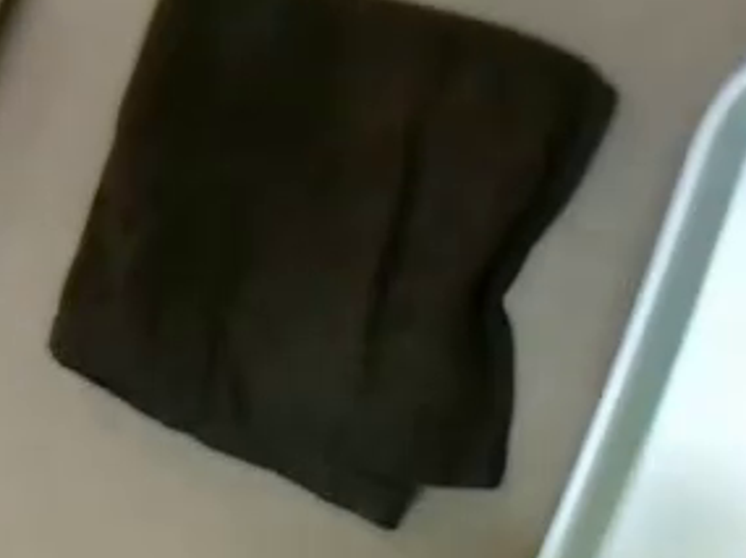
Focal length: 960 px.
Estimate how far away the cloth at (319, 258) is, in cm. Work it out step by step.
True size ≈ 16.5 cm
Edge pixels: (257, 464), (399, 1)
Size in the image = √((399 − 257)² + (464 − 1)²) = 484 px
Distance from the camera = focal length × true size ÷ size in the image = 960 × 16.5 ÷ 484 = 32.7 cm
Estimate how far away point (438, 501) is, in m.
0.316
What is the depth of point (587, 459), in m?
0.273
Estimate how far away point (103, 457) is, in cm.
34.8
